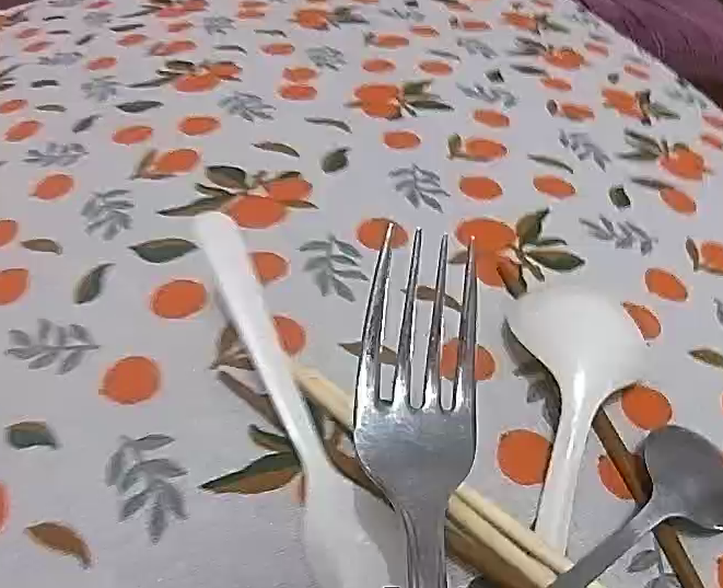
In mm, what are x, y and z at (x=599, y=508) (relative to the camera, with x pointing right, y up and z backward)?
(75, -66, -194)

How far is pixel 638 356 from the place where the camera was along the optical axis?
226 mm

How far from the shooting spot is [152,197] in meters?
0.29

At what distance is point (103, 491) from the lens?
0.19 m

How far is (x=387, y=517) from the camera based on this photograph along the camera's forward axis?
0.18m

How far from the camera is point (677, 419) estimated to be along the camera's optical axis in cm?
22.1

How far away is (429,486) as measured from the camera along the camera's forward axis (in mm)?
137

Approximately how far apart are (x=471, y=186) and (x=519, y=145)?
5.6 centimetres

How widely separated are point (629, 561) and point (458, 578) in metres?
0.06

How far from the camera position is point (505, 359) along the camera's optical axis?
0.774ft

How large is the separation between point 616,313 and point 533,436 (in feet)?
0.19

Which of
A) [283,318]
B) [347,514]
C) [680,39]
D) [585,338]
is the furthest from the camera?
[680,39]

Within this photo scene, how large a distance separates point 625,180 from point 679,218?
0.120 feet

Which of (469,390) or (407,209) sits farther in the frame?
(407,209)

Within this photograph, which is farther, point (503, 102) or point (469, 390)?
point (503, 102)

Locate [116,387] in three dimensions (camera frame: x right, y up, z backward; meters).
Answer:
(-0.084, -0.028, -0.217)

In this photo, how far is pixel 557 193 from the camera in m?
0.32

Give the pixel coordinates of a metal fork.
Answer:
(415, 399)
